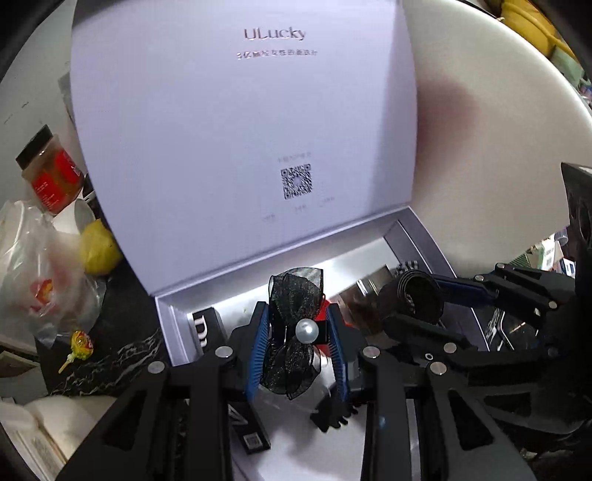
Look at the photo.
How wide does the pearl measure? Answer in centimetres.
~1.0 cm
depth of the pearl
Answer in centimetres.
~9.4 cm
